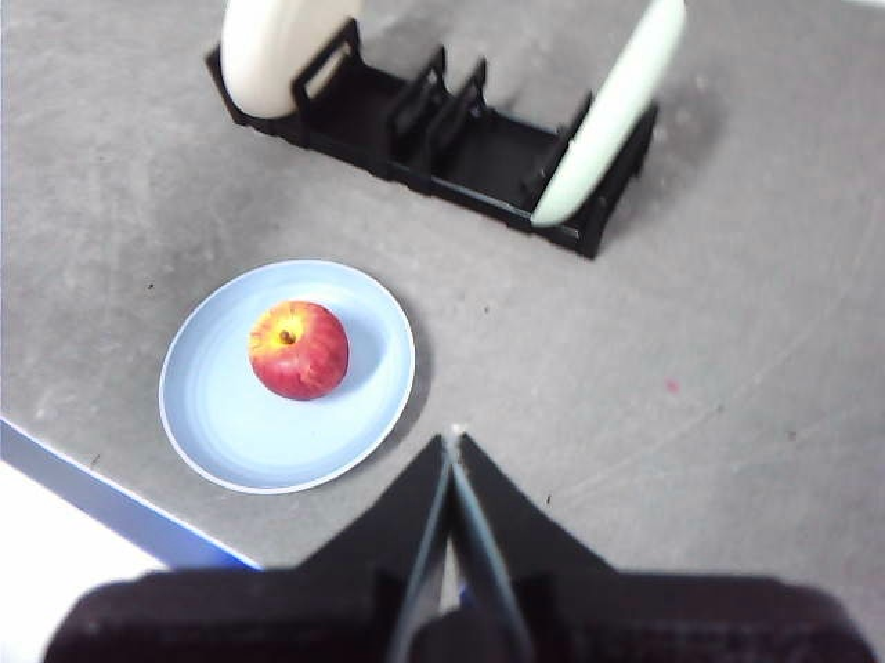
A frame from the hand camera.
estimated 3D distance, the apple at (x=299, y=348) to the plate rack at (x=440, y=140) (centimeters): 24.0
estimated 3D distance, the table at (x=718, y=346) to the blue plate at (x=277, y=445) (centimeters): 35.2
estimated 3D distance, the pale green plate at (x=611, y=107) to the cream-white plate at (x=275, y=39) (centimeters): 28.4
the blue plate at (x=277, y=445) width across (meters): 0.200
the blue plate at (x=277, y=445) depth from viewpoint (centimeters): 47.5
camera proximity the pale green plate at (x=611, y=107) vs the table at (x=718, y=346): pale green plate
